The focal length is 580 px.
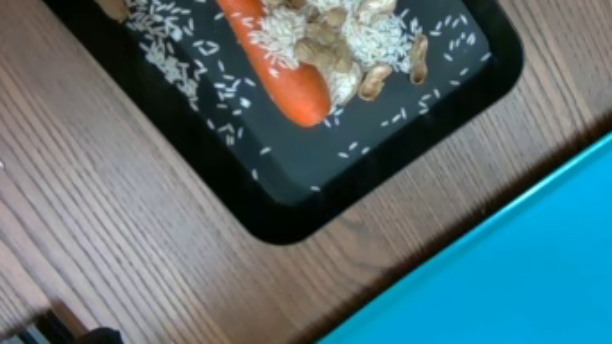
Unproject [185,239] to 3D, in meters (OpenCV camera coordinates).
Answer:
(-0.075, 0.043, 0.392)

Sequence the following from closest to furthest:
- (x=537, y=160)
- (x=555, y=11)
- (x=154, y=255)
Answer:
(x=555, y=11), (x=537, y=160), (x=154, y=255)

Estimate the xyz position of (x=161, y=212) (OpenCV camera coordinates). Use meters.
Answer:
(-0.088, 0.025, 0.388)

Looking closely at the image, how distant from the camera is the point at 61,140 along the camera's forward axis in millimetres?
379

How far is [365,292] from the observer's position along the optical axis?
0.39 metres

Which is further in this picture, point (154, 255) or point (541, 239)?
point (154, 255)

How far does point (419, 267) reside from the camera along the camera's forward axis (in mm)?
374

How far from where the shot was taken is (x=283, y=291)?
39.8 cm

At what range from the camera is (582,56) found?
0.33m

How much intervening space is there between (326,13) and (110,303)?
9.32 inches

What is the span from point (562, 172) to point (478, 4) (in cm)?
11.8

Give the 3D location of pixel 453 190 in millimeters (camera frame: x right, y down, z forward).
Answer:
(96, 12, 367)

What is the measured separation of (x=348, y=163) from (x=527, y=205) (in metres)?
0.12

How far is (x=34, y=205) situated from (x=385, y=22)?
24.4 cm

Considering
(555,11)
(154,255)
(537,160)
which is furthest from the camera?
(154,255)

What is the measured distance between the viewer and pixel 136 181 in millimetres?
383

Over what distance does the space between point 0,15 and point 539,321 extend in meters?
0.39

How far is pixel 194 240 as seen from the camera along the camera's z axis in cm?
39.2

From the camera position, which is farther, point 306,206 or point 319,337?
point 319,337

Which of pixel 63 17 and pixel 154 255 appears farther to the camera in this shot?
pixel 154 255

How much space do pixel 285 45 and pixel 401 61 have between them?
71 mm

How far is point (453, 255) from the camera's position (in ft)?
1.22

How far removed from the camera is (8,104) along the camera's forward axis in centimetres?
37.5
